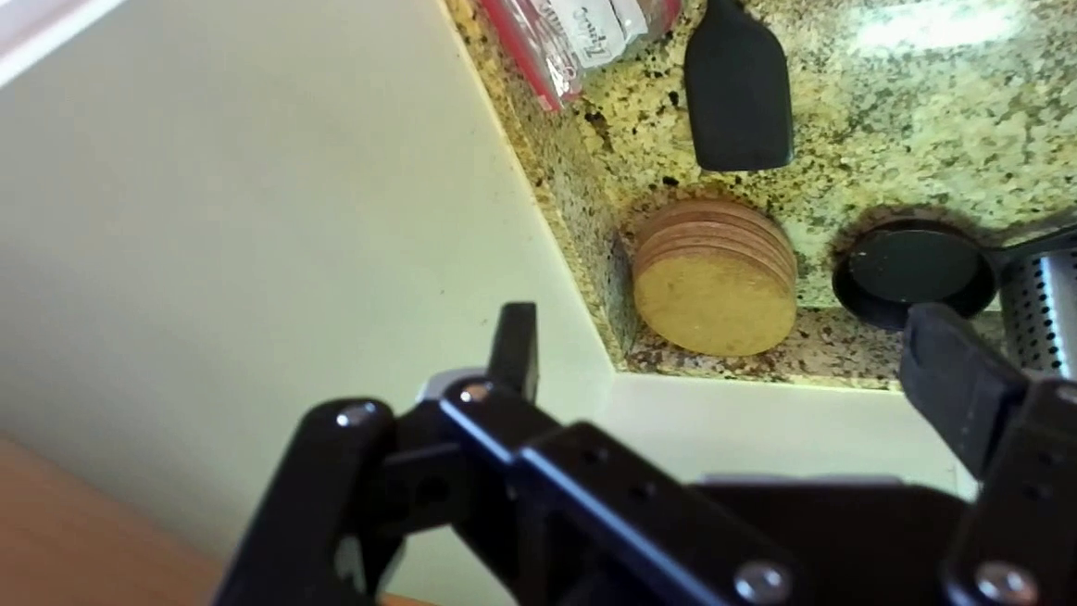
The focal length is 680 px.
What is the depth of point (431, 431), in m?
0.11
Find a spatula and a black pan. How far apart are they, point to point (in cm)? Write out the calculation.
Spatula: pixel (734, 60), depth ≈ 60.7 cm
Black pan: pixel (915, 261), depth ≈ 71.6 cm
Difference in the image plane ≈ 27.7 cm
Depth difference = 71.6 − 60.7 = 10.9 cm
Straight-line distance = √(difference in the image plane² + depth difference²) = √(27.7² + 10.9²) = 29.8 cm
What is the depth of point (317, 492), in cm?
9.1
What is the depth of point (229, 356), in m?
0.36
